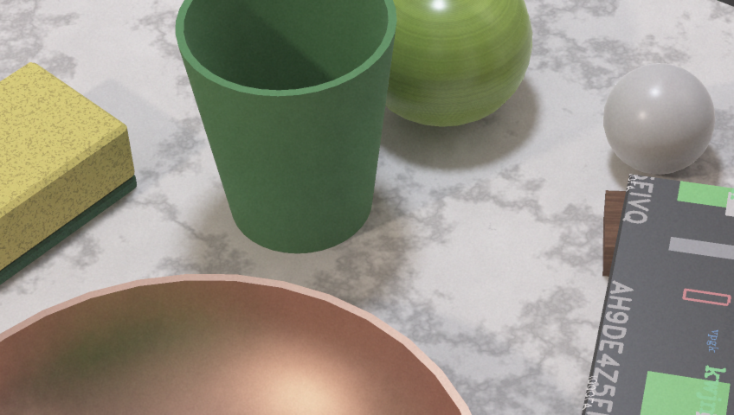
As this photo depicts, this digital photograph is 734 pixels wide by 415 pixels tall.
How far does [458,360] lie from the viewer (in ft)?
2.285

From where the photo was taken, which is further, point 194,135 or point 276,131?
point 194,135

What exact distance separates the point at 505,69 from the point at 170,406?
18.8 centimetres

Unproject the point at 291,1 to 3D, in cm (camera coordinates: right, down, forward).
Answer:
(-2.8, -7.7, 72.6)

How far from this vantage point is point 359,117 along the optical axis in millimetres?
687

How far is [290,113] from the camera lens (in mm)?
669

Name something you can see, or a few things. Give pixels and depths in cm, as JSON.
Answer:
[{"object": "cup", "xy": [294, 137], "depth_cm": 67.9}]

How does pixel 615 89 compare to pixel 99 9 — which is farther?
pixel 99 9

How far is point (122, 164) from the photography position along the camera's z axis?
74.8cm

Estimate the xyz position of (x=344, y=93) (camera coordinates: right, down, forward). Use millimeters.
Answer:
(-8, -39, 670)

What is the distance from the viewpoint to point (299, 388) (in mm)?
666

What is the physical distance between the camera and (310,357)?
66.5 centimetres

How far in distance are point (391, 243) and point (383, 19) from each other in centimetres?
9.0

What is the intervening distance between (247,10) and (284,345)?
5.28 inches

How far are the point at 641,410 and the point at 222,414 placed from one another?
0.273m

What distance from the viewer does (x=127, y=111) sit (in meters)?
0.794

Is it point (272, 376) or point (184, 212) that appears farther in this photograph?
point (184, 212)

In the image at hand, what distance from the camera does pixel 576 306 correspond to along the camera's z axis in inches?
28.03
